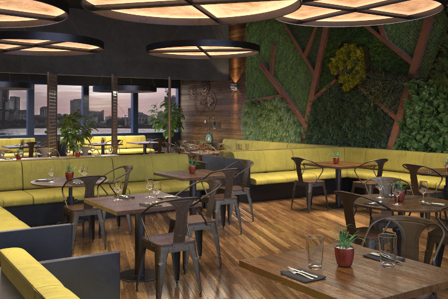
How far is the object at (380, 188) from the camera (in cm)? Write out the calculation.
Edges: (380, 176), (380, 198)
Actual size ≈ 23.1 cm
Apparent size = 198 − 176 = 22 px
Focal length ≈ 540 px
Depth = focal length × actual size / apparent size = 540 × 23.1 / 22 = 567.0 cm
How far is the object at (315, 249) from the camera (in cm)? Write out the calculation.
Edges: (314, 234), (314, 269)
Actual size ≈ 19.9 cm
Apparent size = 269 − 234 = 35 px
Depth = focal length × actual size / apparent size = 540 × 19.9 / 35 = 307.0 cm
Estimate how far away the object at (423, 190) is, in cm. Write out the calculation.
Edges: (423, 180), (423, 202)
Actual size ≈ 22.1 cm
Apparent size = 202 − 180 = 22 px
Depth = focal length × actual size / apparent size = 540 × 22.1 / 22 = 542.5 cm
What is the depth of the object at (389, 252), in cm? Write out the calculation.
Edges: (388, 233), (388, 267)
Actual size ≈ 19.8 cm
Apparent size = 267 − 233 = 34 px
Depth = focal length × actual size / apparent size = 540 × 19.8 / 34 = 314.5 cm
